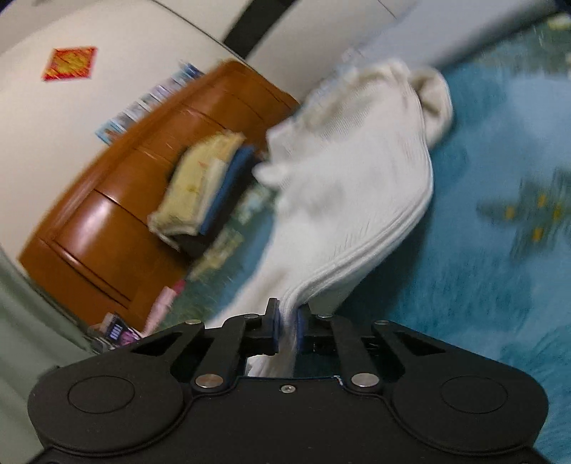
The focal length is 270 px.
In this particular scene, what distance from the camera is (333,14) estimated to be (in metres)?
1.26

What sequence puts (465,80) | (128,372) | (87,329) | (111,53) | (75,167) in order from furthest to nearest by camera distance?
1. (111,53)
2. (75,167)
3. (87,329)
4. (465,80)
5. (128,372)

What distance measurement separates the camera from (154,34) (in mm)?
1342

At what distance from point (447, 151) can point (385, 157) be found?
65 millimetres

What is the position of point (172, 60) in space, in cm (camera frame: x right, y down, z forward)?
(-80.1, -121.6, 138.7)

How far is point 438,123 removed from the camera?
0.765ft

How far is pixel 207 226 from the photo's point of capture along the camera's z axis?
31.65 inches

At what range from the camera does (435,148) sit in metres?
0.24

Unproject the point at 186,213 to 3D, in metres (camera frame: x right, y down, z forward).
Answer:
(-0.315, -0.077, 0.771)

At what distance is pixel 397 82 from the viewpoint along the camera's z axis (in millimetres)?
343

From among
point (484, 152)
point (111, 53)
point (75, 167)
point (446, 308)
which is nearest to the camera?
point (446, 308)

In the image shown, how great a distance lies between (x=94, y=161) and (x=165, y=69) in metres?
0.90

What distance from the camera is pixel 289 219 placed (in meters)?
0.39

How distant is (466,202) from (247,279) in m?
0.34

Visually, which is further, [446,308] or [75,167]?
[75,167]

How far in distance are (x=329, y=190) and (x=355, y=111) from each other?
23.4cm

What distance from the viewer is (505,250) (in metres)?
0.12

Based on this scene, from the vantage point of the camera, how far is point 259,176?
0.55m

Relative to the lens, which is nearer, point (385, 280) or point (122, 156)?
point (385, 280)

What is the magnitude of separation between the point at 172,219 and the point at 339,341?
81.5 centimetres

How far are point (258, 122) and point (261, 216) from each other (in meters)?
0.98

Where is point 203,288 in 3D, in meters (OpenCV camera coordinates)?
(-0.210, 0.120, 0.614)

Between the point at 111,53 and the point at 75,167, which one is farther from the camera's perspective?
the point at 111,53
